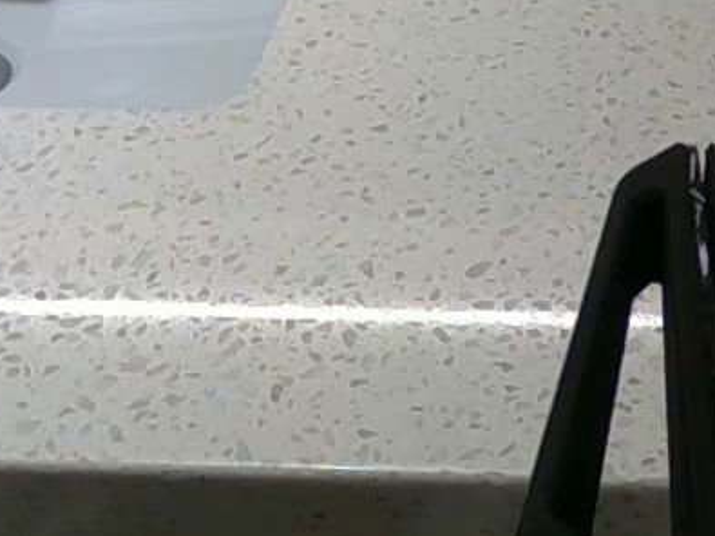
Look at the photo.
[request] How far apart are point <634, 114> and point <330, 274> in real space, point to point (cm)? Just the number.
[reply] 9.2
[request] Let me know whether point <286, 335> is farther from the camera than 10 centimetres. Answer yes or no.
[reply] yes
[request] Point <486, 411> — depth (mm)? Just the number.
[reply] 241
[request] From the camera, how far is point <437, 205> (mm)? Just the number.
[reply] 289
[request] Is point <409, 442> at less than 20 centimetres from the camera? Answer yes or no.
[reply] no
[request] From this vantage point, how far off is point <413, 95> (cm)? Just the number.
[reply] 32.4
